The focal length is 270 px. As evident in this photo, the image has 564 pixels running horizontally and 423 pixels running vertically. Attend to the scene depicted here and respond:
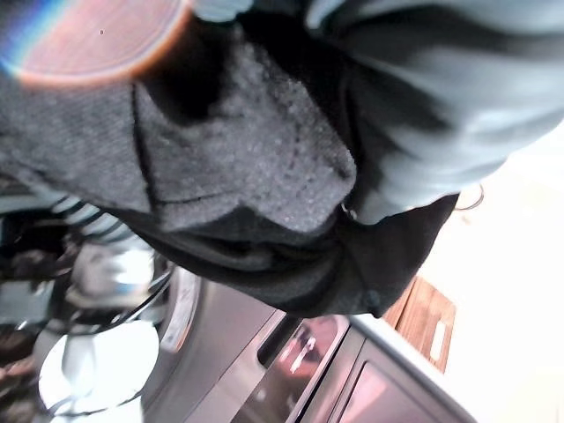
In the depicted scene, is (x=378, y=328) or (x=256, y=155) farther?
(x=378, y=328)

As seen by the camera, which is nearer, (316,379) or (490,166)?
(490,166)

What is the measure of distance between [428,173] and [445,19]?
30 mm

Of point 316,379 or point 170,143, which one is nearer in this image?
point 170,143

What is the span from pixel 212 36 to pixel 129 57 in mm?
19

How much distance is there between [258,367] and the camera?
314mm

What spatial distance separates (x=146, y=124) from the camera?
6.5cm

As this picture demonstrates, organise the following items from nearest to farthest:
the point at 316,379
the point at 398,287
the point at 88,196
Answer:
the point at 88,196 < the point at 398,287 < the point at 316,379

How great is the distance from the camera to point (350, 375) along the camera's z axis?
345 mm

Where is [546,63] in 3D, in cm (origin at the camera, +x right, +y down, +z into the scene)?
(4.3, -2.7, 4.6)

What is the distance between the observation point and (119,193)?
67 mm

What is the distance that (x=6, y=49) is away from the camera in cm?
5.7

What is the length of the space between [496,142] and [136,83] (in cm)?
8.1

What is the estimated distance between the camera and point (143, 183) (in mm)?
66

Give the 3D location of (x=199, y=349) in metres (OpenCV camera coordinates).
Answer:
(-0.099, 0.137, 0.309)

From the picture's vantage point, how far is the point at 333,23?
5.5cm

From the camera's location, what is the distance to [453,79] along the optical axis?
5.0 centimetres

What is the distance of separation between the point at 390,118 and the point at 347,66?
0.017 meters

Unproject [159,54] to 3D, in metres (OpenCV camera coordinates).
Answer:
(-0.029, -0.039, 0.062)

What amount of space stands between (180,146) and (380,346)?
0.399m

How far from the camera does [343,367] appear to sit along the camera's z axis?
34.7cm

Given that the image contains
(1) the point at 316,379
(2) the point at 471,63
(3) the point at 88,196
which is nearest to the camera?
(2) the point at 471,63
